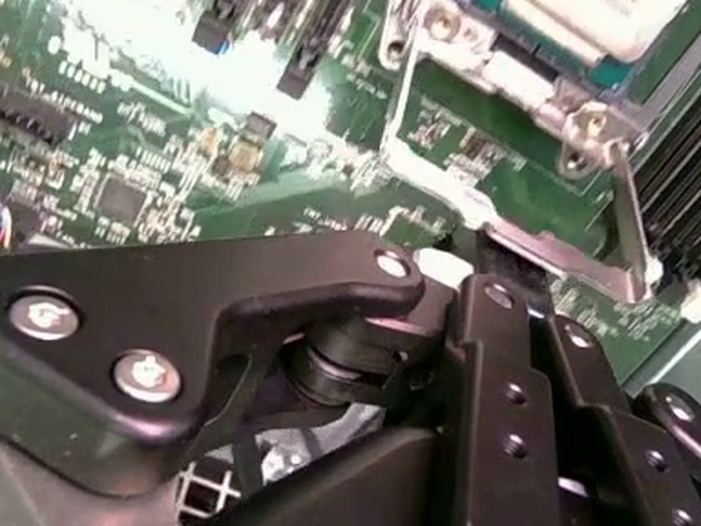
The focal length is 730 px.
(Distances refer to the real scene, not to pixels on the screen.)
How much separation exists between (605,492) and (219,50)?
12.8 cm

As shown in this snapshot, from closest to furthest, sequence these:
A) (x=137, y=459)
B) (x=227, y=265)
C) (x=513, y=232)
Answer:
(x=137, y=459) → (x=227, y=265) → (x=513, y=232)

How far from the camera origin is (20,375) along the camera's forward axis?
7.1cm

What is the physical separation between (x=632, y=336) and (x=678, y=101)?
0.077 m

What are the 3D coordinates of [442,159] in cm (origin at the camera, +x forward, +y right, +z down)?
(19.7, 2.5, -2.8)

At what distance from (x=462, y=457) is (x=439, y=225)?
0.133m

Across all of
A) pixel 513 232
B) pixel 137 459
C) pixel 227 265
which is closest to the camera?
pixel 137 459

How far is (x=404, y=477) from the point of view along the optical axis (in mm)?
83

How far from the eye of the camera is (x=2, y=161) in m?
0.206

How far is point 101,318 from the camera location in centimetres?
8.0

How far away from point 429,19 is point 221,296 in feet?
0.352

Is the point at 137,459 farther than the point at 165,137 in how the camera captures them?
No

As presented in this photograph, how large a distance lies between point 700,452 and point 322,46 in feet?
0.414

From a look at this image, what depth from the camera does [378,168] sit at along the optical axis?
20.0 cm

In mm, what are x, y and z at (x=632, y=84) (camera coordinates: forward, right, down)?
(179, 72, -45)

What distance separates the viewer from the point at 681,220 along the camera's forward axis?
19.7cm

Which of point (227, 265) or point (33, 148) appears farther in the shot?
point (33, 148)

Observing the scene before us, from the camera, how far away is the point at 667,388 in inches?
4.91

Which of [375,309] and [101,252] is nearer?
[101,252]

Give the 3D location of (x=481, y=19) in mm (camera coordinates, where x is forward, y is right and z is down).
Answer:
(173, 31, -58)

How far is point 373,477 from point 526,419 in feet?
0.073

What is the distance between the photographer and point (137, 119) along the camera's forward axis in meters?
0.197

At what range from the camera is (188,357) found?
0.264ft
